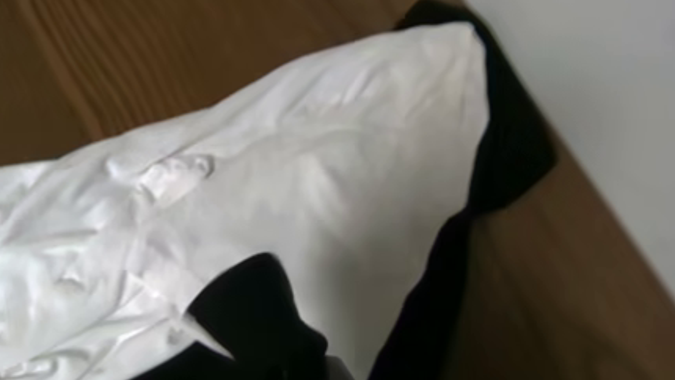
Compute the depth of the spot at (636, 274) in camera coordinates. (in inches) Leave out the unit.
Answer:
17.1
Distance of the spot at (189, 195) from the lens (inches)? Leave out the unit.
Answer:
12.0
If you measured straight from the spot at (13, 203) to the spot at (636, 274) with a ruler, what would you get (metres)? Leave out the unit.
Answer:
0.463
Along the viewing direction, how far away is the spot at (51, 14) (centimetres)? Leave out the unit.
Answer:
34.6
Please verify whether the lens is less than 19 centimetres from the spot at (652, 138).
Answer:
no
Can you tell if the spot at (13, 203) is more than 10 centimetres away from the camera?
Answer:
yes
